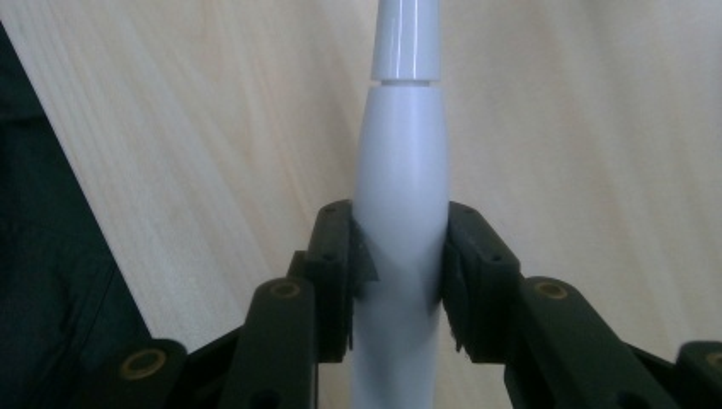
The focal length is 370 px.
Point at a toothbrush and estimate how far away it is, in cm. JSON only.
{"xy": [402, 167], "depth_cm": 8.2}
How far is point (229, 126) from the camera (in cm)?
14.2
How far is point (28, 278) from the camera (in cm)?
19.9
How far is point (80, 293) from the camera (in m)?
0.20
